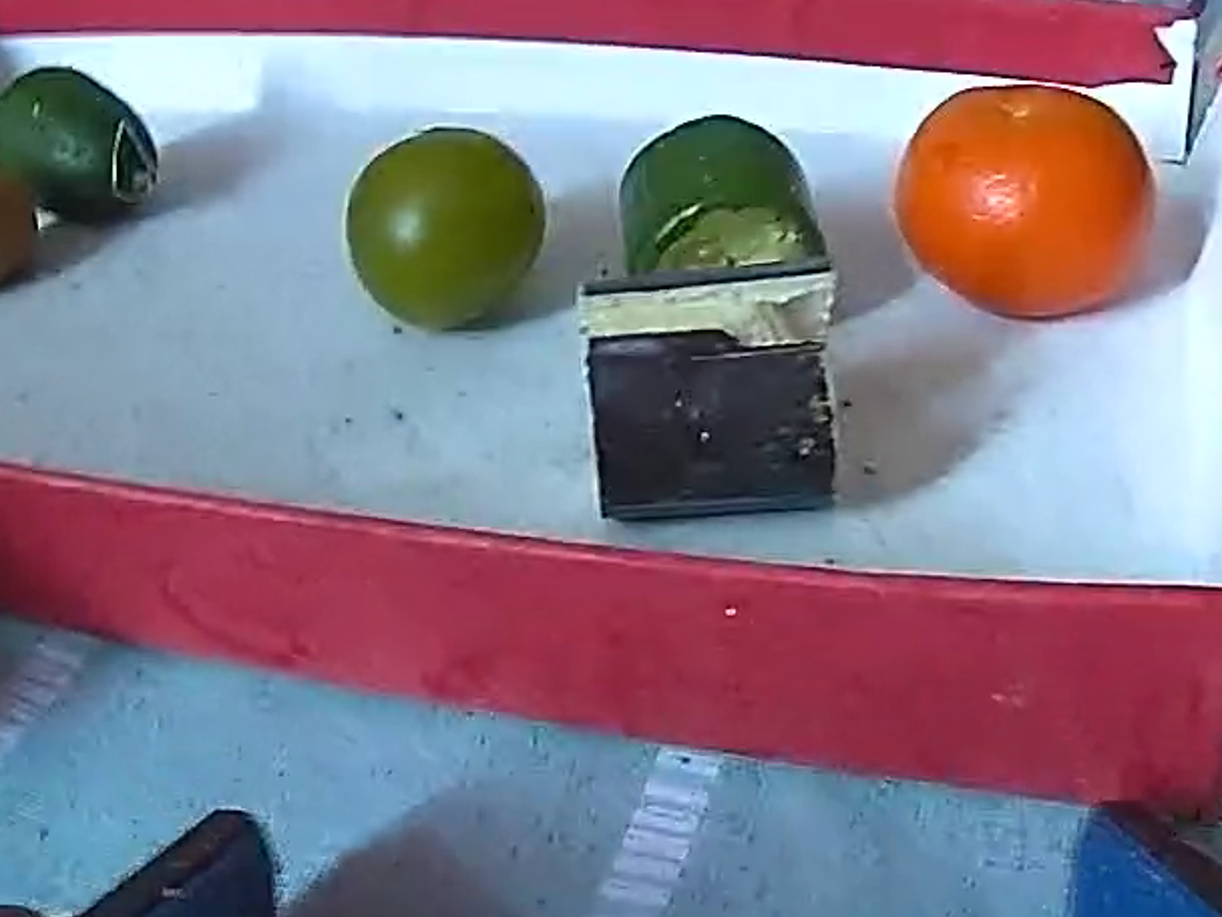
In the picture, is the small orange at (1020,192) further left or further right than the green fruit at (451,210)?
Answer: right
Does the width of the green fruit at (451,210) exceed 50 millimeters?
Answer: no
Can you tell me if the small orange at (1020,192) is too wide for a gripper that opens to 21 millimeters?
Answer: yes
